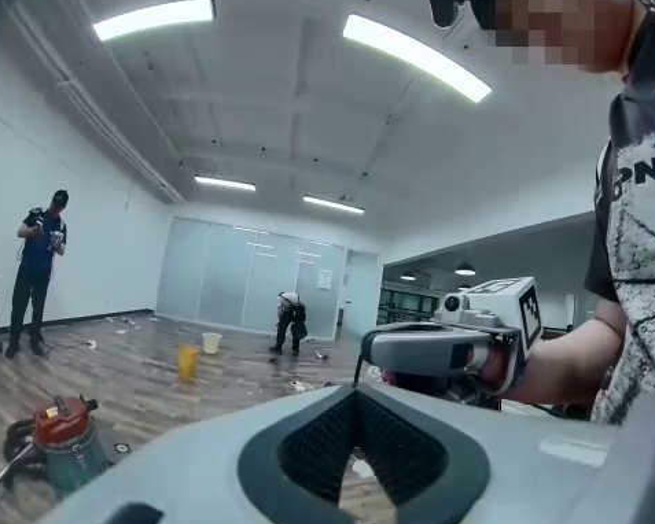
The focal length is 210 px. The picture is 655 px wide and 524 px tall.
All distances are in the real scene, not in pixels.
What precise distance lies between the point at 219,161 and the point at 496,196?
5.37 meters

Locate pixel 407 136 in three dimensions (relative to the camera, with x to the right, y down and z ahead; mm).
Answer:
(1272, -2137, 3077)

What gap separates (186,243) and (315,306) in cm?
354.9

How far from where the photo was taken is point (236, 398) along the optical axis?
170.2 cm

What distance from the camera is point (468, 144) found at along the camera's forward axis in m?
2.79

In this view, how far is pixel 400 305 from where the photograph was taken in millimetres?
6006

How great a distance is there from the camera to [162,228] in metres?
4.50

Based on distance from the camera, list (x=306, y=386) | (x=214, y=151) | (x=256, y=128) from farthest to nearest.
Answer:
1. (x=214, y=151)
2. (x=256, y=128)
3. (x=306, y=386)

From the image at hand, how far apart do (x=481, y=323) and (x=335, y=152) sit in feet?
14.32

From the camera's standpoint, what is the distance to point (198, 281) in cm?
459.4

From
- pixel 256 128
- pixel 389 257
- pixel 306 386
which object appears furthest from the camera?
pixel 389 257

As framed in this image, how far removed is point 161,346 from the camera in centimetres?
248.3

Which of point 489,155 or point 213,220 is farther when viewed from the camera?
point 213,220

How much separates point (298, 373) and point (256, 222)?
3783mm

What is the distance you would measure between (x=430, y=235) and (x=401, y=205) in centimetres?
176.8

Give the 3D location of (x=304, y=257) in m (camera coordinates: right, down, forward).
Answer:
(-0.581, -0.125, 5.181)

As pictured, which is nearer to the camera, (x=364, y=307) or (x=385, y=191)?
(x=385, y=191)

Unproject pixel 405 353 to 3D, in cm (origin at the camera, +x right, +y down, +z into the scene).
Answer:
(5.2, 6.1, 12.4)

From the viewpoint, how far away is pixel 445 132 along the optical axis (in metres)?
2.73

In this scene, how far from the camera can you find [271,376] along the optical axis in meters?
2.35

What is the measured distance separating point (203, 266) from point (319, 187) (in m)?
3.39

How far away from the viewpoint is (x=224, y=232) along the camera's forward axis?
16.067 feet

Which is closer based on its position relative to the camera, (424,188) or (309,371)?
(309,371)
